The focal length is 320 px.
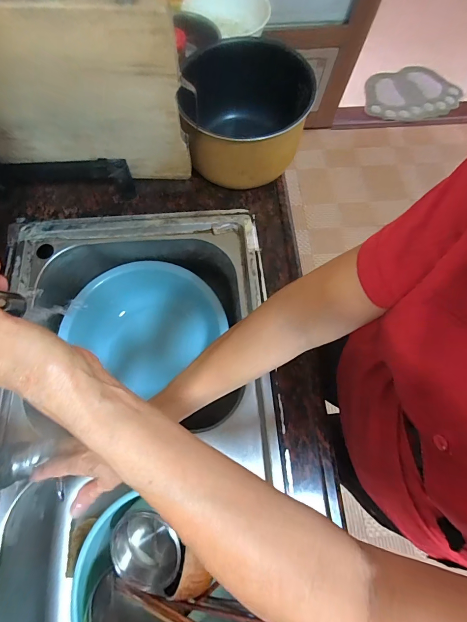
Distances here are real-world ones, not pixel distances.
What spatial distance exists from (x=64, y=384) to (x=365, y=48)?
234.5cm

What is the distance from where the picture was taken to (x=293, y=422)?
50.5 centimetres

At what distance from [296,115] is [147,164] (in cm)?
30.5

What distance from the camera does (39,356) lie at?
0.18 metres

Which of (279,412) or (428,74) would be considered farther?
(428,74)

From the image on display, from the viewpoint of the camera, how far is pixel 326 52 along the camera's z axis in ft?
4.68

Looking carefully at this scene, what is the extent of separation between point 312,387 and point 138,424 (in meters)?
0.38

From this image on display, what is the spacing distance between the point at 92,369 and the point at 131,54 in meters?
0.35

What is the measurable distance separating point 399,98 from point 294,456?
90.36 inches

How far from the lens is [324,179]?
1.63 m

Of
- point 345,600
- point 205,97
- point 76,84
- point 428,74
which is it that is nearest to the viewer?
point 345,600

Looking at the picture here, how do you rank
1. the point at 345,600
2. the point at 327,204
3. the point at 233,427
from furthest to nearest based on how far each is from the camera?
the point at 327,204, the point at 233,427, the point at 345,600

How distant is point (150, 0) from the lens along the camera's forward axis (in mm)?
290

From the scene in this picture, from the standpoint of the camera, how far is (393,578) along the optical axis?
0.22 m

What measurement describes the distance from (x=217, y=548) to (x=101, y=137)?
529 mm

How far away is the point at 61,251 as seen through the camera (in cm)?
57.3

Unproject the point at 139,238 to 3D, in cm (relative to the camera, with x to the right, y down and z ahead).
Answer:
(-18.0, -13.9, 58.4)

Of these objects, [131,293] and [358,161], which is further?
[358,161]

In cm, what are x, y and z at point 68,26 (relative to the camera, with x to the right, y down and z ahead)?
(-17.2, -29.6, 30.4)

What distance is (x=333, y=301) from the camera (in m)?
0.30

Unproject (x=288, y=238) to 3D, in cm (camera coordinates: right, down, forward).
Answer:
(10.0, -13.8, 59.9)

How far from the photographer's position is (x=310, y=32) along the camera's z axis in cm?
137.6

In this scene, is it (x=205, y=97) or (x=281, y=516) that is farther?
(x=205, y=97)
